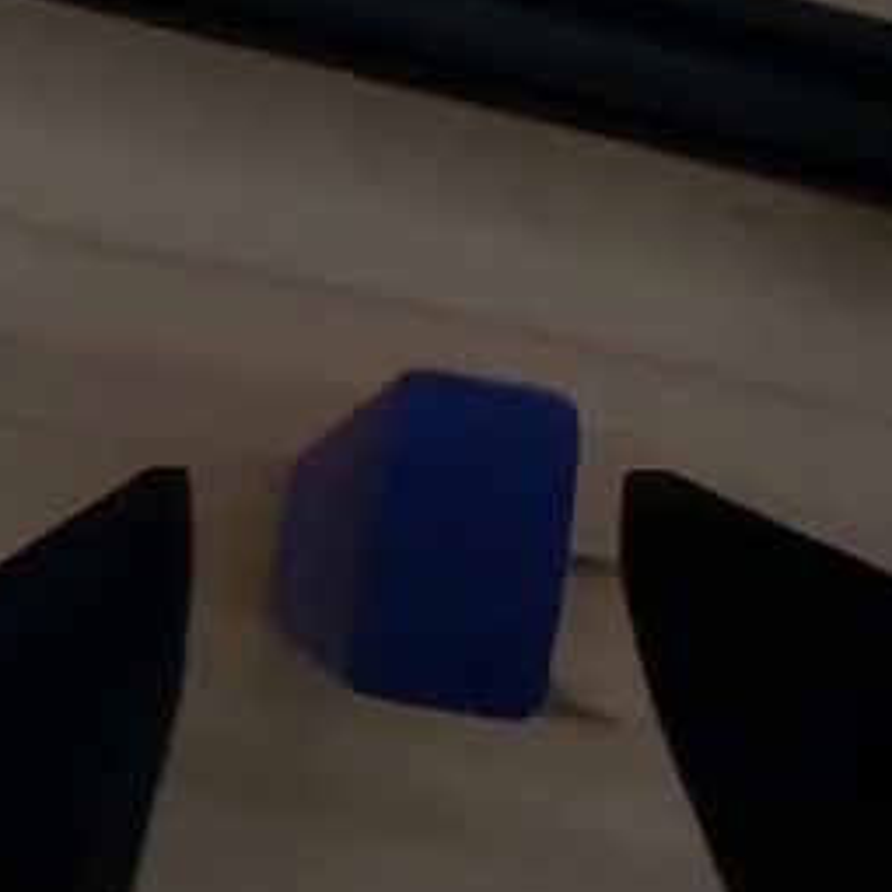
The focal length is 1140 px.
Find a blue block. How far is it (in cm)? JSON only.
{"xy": [428, 543], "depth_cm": 8.5}
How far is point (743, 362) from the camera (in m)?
0.17
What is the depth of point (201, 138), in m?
0.16
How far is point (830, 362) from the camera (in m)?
0.17
